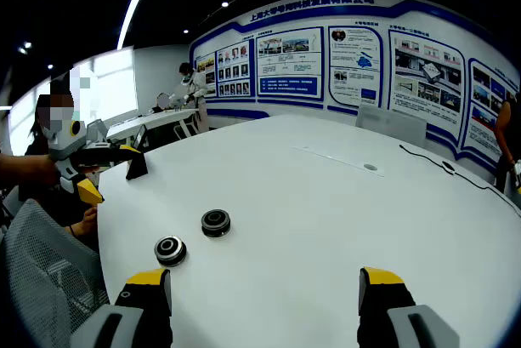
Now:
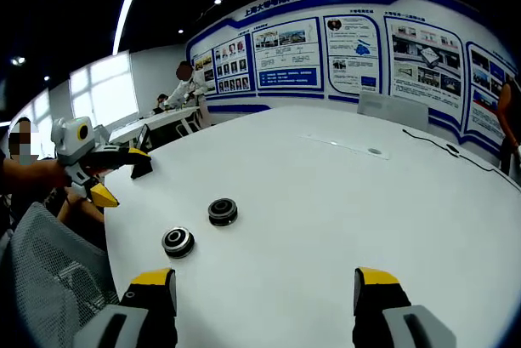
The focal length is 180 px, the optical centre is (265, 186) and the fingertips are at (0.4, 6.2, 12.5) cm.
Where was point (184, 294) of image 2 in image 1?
[178, 297]
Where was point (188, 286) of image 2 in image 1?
[181, 292]
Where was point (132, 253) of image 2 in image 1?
[124, 258]
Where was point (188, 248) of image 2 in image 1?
[180, 257]
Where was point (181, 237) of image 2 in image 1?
[174, 246]
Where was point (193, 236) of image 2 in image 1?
[185, 246]
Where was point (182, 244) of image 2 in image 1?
[174, 253]
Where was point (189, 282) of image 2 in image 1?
[183, 289]
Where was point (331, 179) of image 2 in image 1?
[326, 194]
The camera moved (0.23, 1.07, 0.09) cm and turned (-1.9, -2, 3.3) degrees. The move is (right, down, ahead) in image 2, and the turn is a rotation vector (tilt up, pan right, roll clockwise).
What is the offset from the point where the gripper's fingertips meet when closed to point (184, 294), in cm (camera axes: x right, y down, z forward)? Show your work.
In image 1: (178, 297)
Lens distortion: too large to triangulate
Depth by eye ≈ 15.4 cm
Right of the camera ≈ -8.8 cm
Down from the camera ≈ 11.6 cm
From the fingertips = (right, down, depth) − fingertips = (-8.8, 11.6, 15.4) − (0.4, 6.2, 12.5) = (-9.2, 5.4, 2.9) cm
Between the fingers? no
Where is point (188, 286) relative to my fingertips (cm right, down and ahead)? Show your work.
In image 1: (181, 292)
Lens distortion: too large to triangulate
Depth by eye ≈ 16.4 cm
Right of the camera ≈ -8.5 cm
Down from the camera ≈ 11.0 cm
From the fingertips = (right, down, depth) − fingertips = (-8.5, 11.0, 16.4) − (0.4, 6.2, 12.5) = (-8.9, 4.8, 3.9) cm
Between the fingers? no
